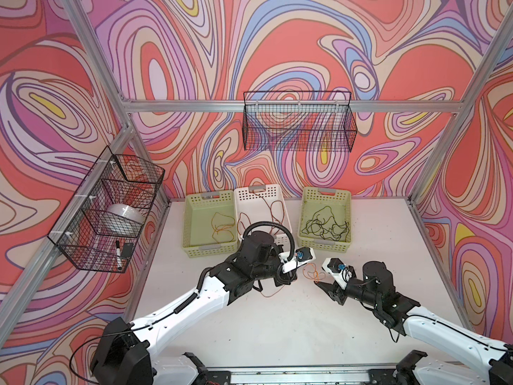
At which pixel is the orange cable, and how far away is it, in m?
(224, 230), 1.097 m
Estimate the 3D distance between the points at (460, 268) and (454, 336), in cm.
57.9
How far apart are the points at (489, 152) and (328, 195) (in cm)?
58.6
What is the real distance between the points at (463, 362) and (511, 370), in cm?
8.3
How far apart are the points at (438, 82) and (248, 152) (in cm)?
73.1
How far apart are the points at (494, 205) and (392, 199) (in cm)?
50.3
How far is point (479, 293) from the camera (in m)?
0.87
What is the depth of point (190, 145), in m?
1.06
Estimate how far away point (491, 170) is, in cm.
82.6
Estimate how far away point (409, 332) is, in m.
0.58
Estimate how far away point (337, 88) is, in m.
0.92
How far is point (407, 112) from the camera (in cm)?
98.3
